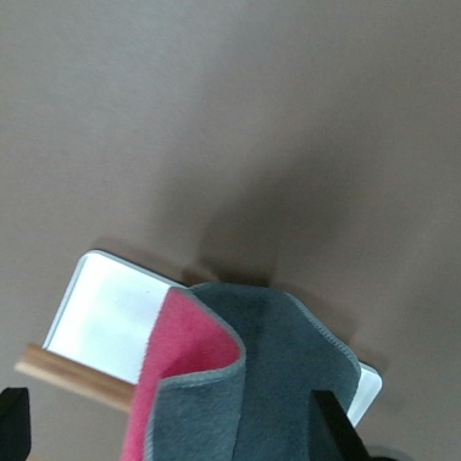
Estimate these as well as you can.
The wooden stick @ 88,382 appears at a camera distance of 9.6 in.
Seen from the wrist camera, the cloth @ 239,354 is offset from the fingertips by 1.1 in to the right.
The left-right offset of the white tray @ 109,309 with respect to the end effector is 2.2 in to the left.
